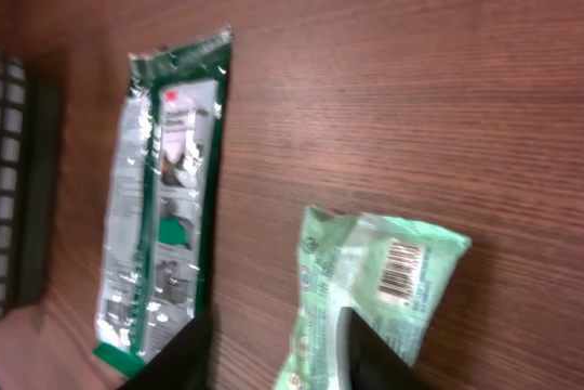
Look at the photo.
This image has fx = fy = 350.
- the barcode seen at [406, 255] actual length: 2.6 centimetres.
- the green packet seen at [376, 259] distance from lens: 15.3 centimetres.
